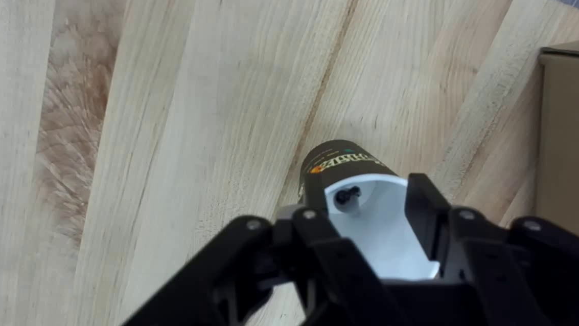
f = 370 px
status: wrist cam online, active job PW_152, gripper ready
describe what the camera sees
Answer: A black gripper is around a dark paper cup with a white interior and a small dark object inside, on a light wood-grain surface with a brown box at the right edge.
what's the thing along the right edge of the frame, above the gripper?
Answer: looks like a brown cardboard box
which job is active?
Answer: PW_152
Which is nearest the camera out of pixel [501, 303] and the cup at [339, 160]? Use a full sentence.
Answer: Checking pixel [501, 303] against the cup at [339, 160], the one with less depth is pixel [501, 303].
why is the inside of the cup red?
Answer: it's not red, it's white
